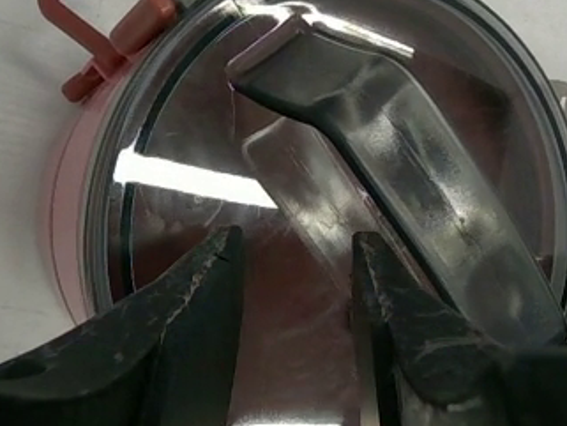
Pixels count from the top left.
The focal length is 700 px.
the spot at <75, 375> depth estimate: 0.075 m
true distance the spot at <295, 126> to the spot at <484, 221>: 0.053 m
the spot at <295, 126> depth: 0.173 m
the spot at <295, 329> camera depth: 0.180 m
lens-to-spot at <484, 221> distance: 0.170 m
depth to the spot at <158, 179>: 0.172 m
